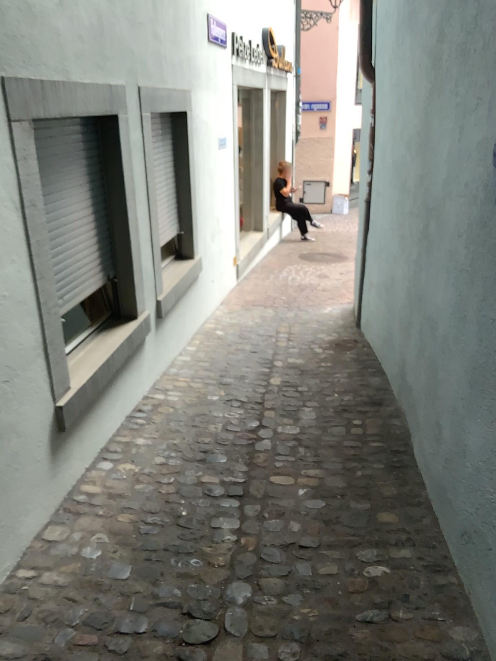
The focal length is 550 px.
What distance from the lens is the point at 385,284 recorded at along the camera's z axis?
13.1 ft

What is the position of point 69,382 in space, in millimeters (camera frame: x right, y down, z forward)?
(-810, 269, 2533)

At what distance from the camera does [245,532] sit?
235 centimetres

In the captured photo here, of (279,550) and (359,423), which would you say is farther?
(359,423)

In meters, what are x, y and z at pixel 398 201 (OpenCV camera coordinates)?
(0.95, -0.76, 3.48)

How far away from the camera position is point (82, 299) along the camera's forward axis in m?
3.26

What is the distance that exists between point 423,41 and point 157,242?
1980 millimetres

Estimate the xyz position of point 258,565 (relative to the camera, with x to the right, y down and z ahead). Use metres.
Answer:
(0.04, 0.95, 2.16)

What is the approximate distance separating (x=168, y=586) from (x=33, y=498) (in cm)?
66

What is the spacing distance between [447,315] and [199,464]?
55.9 inches

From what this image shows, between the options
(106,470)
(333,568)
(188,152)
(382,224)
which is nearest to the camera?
(333,568)

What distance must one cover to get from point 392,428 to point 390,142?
1.89 meters

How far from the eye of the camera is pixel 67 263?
265cm

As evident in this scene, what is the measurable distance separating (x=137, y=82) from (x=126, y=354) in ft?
5.14

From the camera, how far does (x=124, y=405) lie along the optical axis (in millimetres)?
3297

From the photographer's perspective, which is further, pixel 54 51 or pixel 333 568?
pixel 54 51

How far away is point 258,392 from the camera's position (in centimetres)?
369

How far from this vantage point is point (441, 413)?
238cm

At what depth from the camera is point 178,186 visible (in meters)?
4.43

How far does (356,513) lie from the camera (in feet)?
8.02

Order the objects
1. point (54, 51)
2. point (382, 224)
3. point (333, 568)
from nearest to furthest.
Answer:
point (333, 568), point (54, 51), point (382, 224)

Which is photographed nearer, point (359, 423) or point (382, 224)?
point (359, 423)

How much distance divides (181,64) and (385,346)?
101 inches
